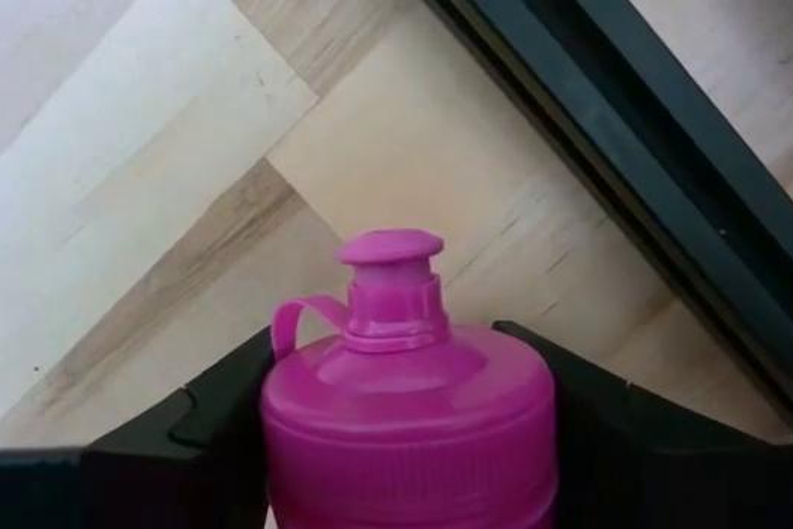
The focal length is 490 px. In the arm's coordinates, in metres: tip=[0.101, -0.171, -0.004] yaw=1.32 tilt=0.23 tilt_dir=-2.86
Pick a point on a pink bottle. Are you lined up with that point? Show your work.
Pink bottle: at (406, 421)
Going straight down, the gripper lands at: (402, 352)
Gap right in the picture ≈ 0.001 m
Gap up in the picture ≈ 0.007 m (measured in the arm's xy plane; from this camera angle, the point appears below the landing spot)
Picture right, in the arm's axes = (cos(yaw), sin(yaw)) = (cos(1.32), sin(1.32)) = (0.248, 0.969)
Picture up, in the arm's axes = (-sin(yaw), cos(yaw)) = (-0.969, 0.248)
Move = gap right × picture right + gap up × picture up = 0.001 × (0.248, 0.969) + 0.007 × (-0.969, 0.248) = (-0.007, 0.003) m
Target = tip + move = (0.101, -0.171) + (-0.007, 0.003) = (0.094, -0.168) m
Length of the move = √((-0.007)² + 0.003²) = 0.008 m
Lined up (within 0.02 m)? 0.008 < 0.02, so yes
